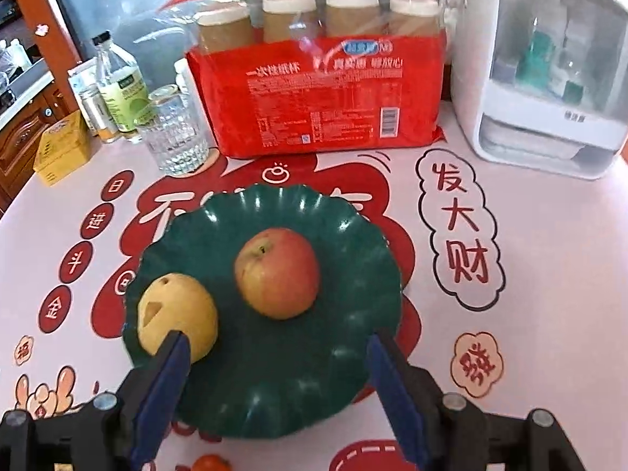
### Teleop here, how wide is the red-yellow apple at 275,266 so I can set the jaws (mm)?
about 61 millimetres

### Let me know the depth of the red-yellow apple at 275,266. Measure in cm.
about 23.0 centimetres

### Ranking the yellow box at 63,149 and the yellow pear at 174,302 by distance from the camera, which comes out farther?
the yellow box

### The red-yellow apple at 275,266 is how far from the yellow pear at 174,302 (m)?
about 0.078 metres

